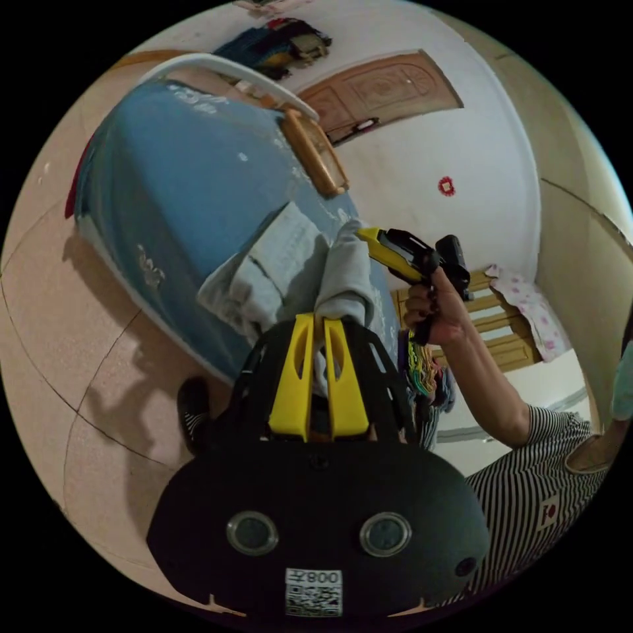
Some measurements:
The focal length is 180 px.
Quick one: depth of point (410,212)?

around 8ft

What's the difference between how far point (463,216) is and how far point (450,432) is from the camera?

around 2ft

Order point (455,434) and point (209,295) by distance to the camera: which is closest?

point (209,295)

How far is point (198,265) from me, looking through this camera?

around 1ft

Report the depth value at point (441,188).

around 7ft

